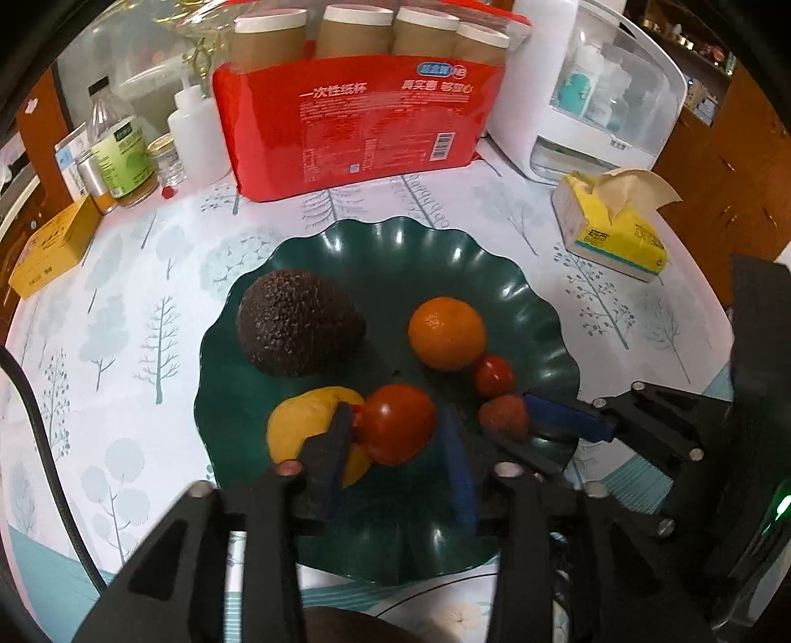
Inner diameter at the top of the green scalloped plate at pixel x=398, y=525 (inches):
8.8 inches
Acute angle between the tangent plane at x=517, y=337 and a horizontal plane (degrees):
22 deg
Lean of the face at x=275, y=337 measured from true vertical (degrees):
56 deg
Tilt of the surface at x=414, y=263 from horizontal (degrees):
23 deg
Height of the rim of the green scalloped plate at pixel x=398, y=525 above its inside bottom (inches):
0.8 inches
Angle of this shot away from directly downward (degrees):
32 deg
